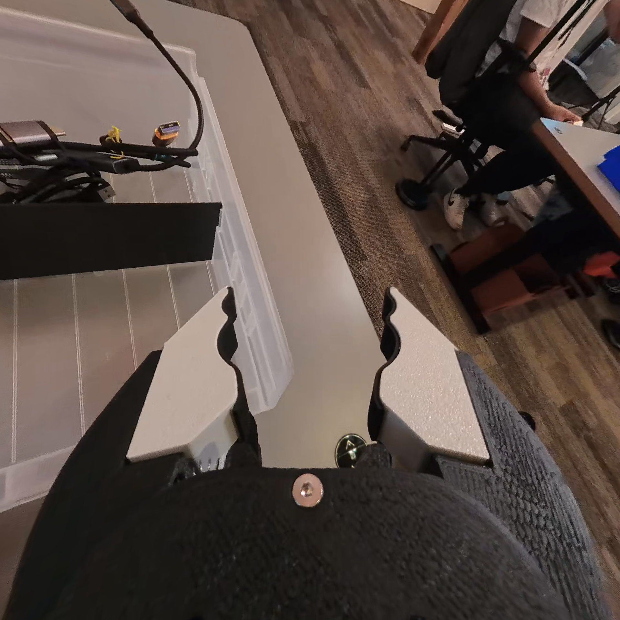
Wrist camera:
Which one is deeper in the image, the grey table near (302, 235) or the black divider near (107, 235)?
Answer: The grey table
What's the distance to the seated person near (496, 111) from the camera position? Report lengths in metres.
Answer: 1.34m
From this vantage point, how far off is the grey hub near (25, 132)? Report lengths in metres.
Answer: 0.17m
Which would the camera see as farther away: the point at (573, 290) or the point at (434, 103)?
Answer: The point at (434, 103)
